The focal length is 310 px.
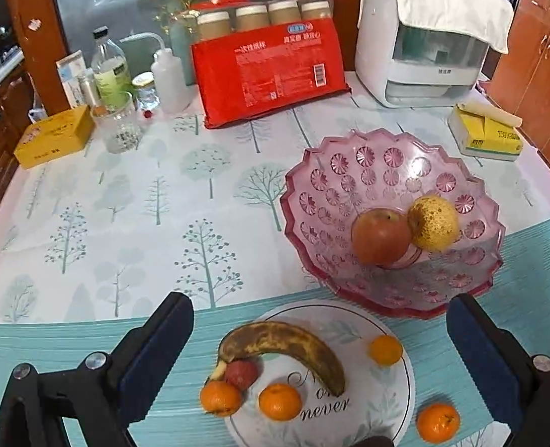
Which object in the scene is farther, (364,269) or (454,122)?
(454,122)

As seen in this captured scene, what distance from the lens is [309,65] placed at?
51.0 cm

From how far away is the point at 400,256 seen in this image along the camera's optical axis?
1.085ft

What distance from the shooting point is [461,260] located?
0.325 m

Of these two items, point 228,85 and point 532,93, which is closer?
point 228,85

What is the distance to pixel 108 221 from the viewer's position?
1.385 feet

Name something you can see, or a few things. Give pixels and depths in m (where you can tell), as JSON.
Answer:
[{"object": "browned banana", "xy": [283, 349], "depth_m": 0.292}, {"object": "pink glass bowl", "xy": [343, 179]}, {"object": "red apple", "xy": [381, 236], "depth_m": 0.328}, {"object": "yellow pear", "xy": [433, 221], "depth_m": 0.326}, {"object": "round white plate", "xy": [384, 401], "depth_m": 0.272}]

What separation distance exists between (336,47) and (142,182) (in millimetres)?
430

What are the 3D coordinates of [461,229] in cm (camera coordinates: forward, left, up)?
(35.3, -24.4, -1.1)

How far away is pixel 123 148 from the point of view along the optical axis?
1.677ft

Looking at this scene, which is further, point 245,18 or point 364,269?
point 245,18

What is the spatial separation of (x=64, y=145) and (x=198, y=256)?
405mm

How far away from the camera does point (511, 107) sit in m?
1.638

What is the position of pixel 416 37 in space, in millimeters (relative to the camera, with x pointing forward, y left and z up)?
(434, -241, 331)

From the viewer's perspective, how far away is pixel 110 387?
6.6cm

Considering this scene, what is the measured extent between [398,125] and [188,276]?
0.454m

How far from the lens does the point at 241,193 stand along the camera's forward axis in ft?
1.459

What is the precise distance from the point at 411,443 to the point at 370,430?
0.161ft
